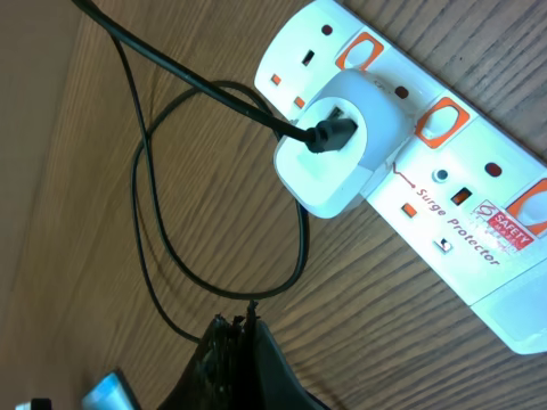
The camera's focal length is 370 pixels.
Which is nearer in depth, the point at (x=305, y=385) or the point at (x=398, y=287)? the point at (x=398, y=287)
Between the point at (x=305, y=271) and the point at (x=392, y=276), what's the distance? 2.4 inches
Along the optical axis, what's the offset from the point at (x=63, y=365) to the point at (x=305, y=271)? -12.7 inches
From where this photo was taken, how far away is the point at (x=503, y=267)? 6.8 inches
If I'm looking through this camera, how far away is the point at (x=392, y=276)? 9.1 inches
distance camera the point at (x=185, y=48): 11.9 inches
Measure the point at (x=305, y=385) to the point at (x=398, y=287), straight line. 4.6 inches
